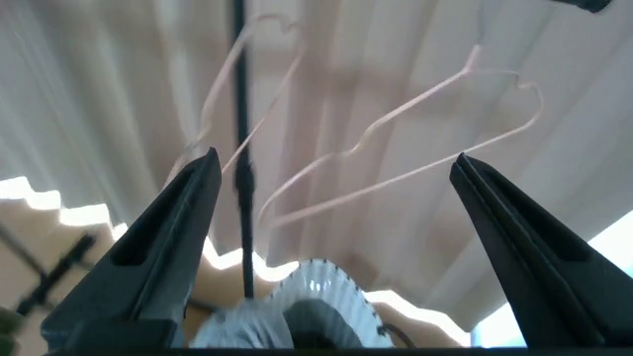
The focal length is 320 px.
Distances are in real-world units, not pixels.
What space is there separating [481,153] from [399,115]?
209 millimetres

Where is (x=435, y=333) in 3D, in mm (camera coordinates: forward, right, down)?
(1100, 413, 536)

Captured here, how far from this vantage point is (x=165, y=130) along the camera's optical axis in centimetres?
74.2

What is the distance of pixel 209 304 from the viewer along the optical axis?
960mm

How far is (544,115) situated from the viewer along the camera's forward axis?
61.0cm

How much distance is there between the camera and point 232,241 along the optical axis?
3.443 ft

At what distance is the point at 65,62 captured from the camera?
63.0cm

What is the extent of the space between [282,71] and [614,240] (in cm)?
77.6

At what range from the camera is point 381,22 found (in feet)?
1.70

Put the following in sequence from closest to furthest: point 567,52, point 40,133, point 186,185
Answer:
point 186,185, point 567,52, point 40,133

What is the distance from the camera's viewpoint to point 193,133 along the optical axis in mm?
722

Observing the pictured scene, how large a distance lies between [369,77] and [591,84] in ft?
1.26

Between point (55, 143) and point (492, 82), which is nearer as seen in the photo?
point (492, 82)

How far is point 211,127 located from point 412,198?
0.52m

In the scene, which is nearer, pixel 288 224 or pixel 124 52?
pixel 124 52

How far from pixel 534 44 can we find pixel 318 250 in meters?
0.78

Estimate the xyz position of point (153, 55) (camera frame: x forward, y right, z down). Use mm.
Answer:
(604, -308, -233)

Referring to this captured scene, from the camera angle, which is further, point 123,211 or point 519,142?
point 123,211

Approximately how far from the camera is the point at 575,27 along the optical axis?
1.622 feet

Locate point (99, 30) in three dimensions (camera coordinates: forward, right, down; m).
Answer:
(0.556, -0.381, -0.261)

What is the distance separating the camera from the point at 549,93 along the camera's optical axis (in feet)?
1.90

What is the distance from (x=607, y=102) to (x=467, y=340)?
0.90 meters

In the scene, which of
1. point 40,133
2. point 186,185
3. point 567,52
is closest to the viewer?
point 186,185
